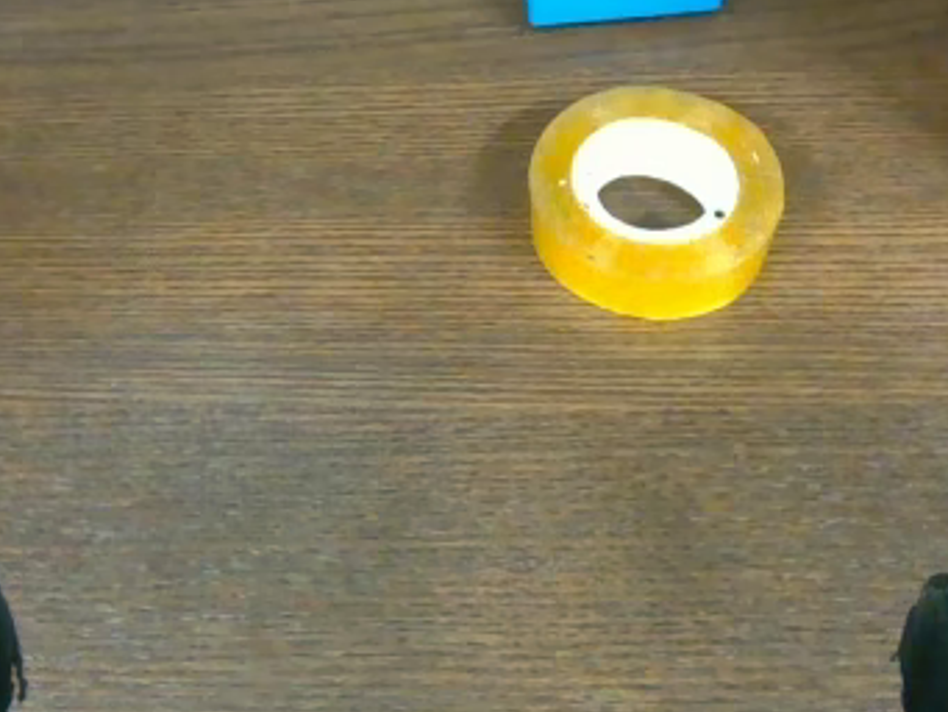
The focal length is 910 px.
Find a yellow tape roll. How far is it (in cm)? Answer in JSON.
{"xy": [663, 134], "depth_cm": 21.1}
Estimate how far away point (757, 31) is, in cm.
24.5
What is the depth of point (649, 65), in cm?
24.3
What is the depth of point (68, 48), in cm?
26.9
